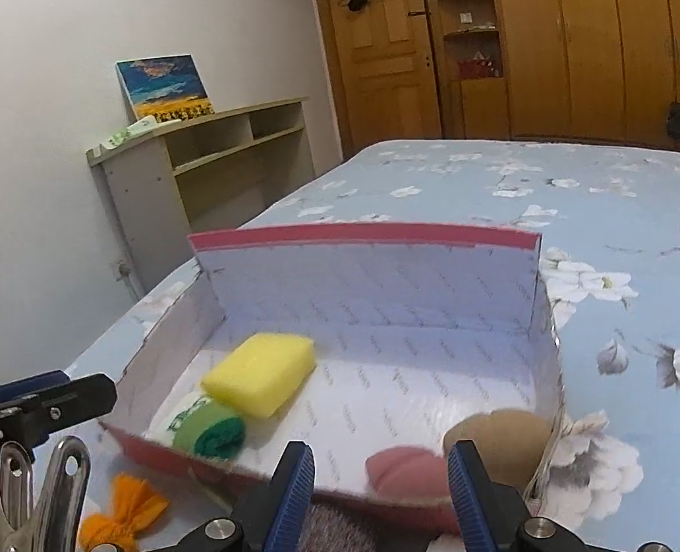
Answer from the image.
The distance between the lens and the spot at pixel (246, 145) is 170.8 cm.
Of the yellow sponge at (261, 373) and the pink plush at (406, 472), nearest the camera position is the pink plush.
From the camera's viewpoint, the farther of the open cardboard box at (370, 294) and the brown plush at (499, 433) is the open cardboard box.
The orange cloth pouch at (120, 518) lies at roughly 19.1 cm from the camera.
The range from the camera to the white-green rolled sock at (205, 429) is 21.6 cm.
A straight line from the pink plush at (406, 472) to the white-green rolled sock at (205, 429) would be 12.0 cm long.
